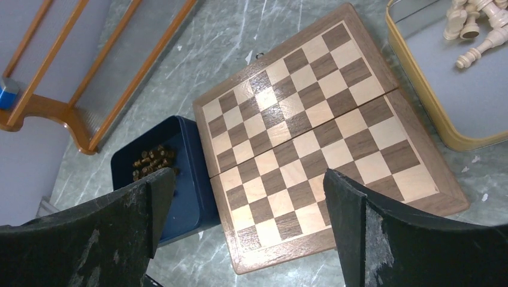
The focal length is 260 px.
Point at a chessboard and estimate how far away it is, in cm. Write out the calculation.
Pixel: (311, 113)
Edges: (220, 215), (408, 104)
Apparent span = √((408 - 220)² + (215 - 104)²) = 218 px
True span ≈ 28.6 cm
Distance = focal length · true span / apparent span = 260 · 28.6 / 218 = 34.1 cm
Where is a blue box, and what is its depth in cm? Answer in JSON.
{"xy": [9, 89], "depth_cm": 48.9}
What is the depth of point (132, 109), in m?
0.572
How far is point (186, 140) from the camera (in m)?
0.402
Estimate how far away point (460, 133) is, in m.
0.281
